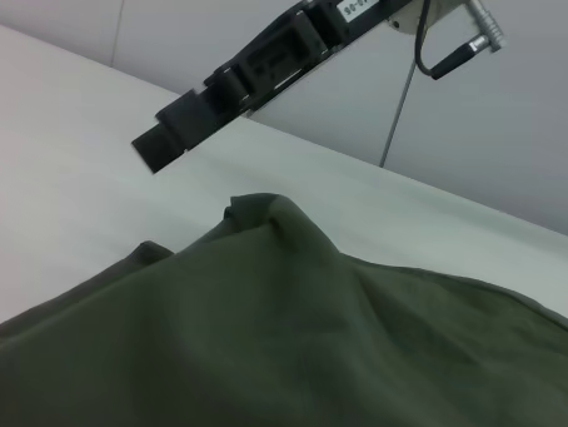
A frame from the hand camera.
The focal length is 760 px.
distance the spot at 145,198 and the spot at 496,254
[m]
0.301 m

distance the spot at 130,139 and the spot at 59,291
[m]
0.326 m

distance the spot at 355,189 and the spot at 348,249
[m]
0.185 m

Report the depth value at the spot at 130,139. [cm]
67.8 cm

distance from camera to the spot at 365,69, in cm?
89.0 cm

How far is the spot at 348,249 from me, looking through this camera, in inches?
21.6 in

